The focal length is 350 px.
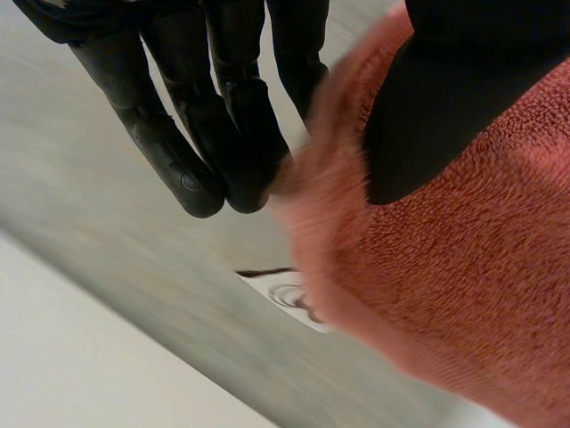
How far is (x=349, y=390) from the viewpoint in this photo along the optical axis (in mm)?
518

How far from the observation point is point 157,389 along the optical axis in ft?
1.684

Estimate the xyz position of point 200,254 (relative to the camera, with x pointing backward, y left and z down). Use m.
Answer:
(-0.527, 0.128, 0.057)

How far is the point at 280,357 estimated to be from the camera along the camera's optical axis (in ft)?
1.731

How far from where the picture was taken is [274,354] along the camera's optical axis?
52.8cm

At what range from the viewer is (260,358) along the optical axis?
529mm

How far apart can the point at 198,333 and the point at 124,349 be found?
0.366 ft

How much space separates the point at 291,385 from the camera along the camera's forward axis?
0.528 m

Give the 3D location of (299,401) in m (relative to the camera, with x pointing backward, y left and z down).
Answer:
(-0.527, -0.021, 0.280)

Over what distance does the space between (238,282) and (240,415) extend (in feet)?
0.663

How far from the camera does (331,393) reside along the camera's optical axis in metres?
0.522

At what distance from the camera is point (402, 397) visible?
515 mm

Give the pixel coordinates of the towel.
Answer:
(463, 294)

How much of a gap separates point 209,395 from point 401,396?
28.6 cm

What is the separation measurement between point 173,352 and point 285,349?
17.2 cm
